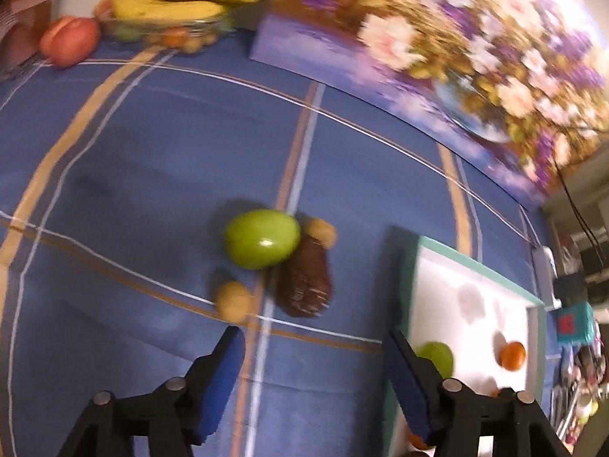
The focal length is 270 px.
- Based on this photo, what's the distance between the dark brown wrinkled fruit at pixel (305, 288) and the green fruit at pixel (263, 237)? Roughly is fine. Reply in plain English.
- Roughly 0.04 m in a straight line.
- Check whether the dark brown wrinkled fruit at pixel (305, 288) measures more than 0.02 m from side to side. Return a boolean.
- true
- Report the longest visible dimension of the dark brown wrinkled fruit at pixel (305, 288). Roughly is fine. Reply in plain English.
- About 0.06 m.
